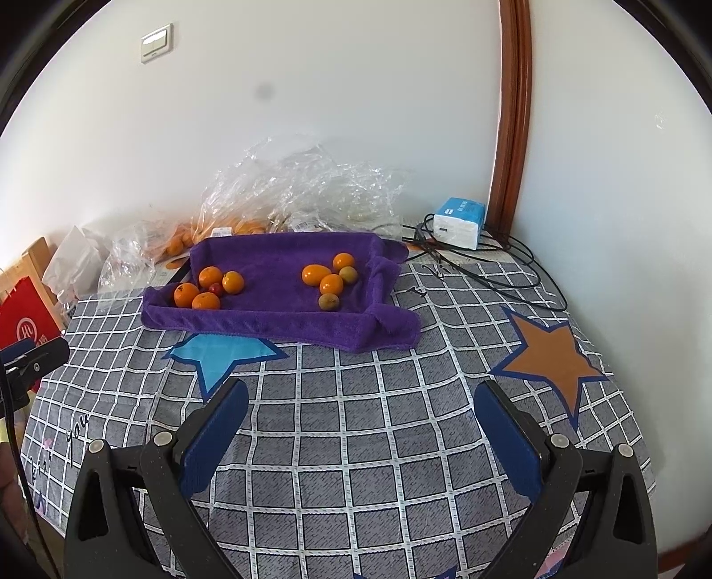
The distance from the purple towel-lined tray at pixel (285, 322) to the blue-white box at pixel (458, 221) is 36.0 cm.
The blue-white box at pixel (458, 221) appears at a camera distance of 47.2 cm.
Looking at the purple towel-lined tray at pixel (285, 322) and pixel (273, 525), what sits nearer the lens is pixel (273, 525).
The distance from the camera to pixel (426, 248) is 49.4 cm.
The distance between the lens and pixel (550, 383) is 25.4 cm.
